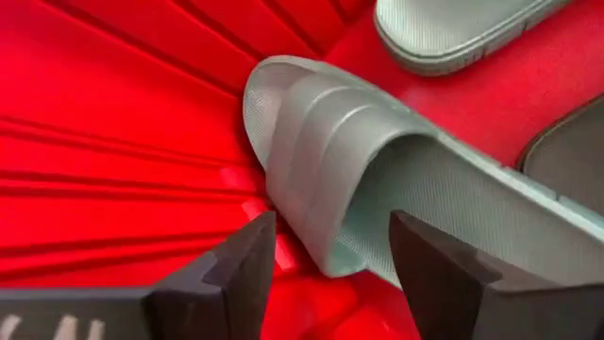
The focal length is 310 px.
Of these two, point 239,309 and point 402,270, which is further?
point 402,270

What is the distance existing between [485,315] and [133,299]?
0.198ft

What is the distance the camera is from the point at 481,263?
6.8 centimetres

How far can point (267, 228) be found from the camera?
92mm

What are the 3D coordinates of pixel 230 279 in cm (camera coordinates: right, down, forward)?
(-1.5, 2.1, 6.1)

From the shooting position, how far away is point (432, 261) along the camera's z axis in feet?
0.251

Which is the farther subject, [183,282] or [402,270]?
[402,270]

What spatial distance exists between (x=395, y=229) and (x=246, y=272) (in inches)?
2.04

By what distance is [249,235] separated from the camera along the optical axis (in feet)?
0.271

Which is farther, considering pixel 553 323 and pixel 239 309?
pixel 239 309

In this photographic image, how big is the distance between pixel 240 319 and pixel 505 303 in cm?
5.2

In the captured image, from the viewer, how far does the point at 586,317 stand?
40mm

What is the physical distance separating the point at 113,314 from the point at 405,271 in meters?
0.078

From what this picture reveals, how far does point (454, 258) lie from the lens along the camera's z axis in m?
0.070

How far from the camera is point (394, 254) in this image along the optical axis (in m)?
0.100

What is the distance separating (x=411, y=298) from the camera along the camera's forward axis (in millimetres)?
89

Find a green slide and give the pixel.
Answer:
[377, 193]

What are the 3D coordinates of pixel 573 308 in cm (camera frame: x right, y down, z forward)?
(3.6, 1.9, 4.1)
